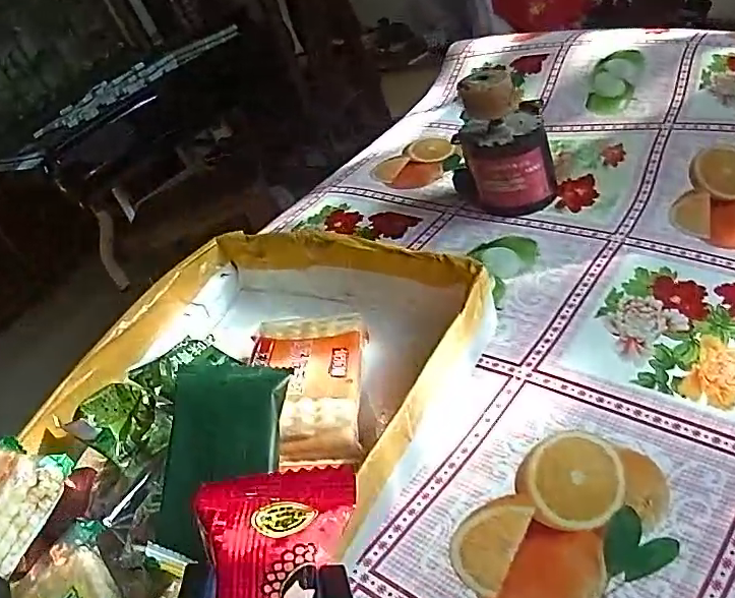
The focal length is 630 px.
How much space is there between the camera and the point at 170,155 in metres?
1.912

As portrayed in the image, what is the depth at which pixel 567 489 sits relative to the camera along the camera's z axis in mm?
227

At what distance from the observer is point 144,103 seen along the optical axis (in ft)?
5.303

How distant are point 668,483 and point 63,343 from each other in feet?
7.719

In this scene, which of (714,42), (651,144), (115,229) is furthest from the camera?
(115,229)

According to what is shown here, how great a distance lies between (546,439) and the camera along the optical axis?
0.251 meters

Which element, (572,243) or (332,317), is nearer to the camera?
(332,317)

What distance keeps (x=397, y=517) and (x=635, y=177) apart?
0.277 meters

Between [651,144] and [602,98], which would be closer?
[651,144]

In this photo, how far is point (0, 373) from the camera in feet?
7.232

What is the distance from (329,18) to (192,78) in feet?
1.450

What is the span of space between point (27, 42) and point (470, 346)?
3150mm

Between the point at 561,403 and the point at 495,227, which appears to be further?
the point at 495,227

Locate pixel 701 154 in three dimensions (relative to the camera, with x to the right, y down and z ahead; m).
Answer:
(0.220, -0.103, 0.363)

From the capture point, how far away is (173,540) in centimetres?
20.8

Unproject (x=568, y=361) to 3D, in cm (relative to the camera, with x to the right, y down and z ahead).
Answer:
(9.5, 2.6, 28.3)

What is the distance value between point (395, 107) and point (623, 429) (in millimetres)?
2362

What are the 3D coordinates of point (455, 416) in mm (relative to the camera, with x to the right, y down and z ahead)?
(40, 52, 278)

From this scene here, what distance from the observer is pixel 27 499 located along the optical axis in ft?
0.561

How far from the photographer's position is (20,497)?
169 millimetres

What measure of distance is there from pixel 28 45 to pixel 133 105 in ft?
5.266

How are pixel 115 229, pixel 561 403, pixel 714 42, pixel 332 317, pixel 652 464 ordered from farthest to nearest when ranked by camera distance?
pixel 115 229
pixel 714 42
pixel 332 317
pixel 561 403
pixel 652 464

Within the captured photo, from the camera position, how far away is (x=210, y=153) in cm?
183.6
